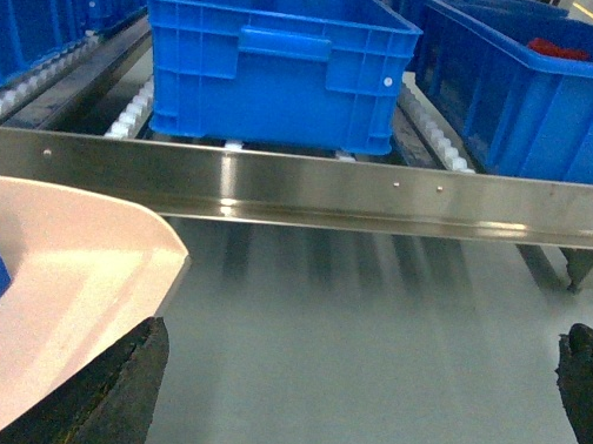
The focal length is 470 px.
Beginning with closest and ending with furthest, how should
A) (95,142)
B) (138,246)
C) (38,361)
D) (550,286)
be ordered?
1. (38,361)
2. (138,246)
3. (95,142)
4. (550,286)

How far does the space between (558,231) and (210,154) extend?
1.586 feet

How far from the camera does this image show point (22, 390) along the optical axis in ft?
0.737

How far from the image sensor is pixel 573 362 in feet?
0.298

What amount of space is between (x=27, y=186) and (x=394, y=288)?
2.539ft

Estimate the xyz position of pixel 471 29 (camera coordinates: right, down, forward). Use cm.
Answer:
(26.5, -29.2, 70.0)

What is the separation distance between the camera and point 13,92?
0.675 m

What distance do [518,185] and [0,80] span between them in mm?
709

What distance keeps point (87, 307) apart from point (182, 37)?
1.307 feet

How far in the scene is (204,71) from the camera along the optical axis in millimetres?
555

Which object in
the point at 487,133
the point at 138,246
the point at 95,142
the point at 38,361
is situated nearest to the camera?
the point at 38,361

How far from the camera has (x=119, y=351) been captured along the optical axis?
0.283ft

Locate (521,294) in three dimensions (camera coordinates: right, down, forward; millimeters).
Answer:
(483, 156, 995)

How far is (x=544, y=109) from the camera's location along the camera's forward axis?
56.9 cm

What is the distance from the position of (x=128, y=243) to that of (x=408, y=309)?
2.356 ft

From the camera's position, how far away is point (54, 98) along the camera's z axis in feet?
2.189

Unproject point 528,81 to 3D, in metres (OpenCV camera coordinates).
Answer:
(0.285, -0.173, 0.566)

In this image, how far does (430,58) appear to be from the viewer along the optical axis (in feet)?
3.055

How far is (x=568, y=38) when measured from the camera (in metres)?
0.953

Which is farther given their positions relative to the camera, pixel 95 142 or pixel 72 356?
pixel 95 142

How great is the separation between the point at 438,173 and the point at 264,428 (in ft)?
1.476

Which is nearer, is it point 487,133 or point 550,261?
point 487,133

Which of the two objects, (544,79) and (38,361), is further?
(544,79)
